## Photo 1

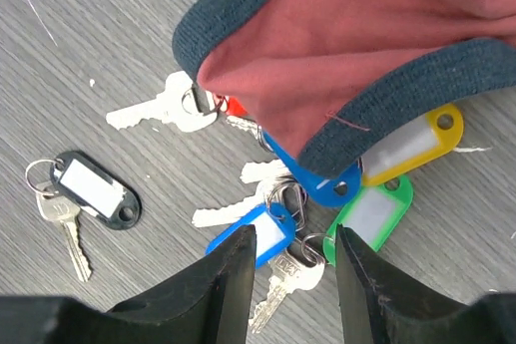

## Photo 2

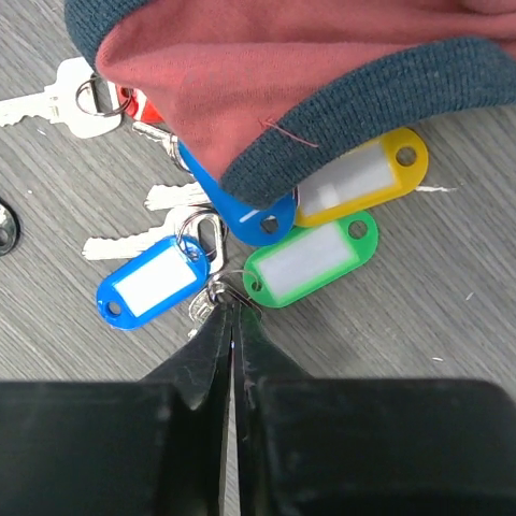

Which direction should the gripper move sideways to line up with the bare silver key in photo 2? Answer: left
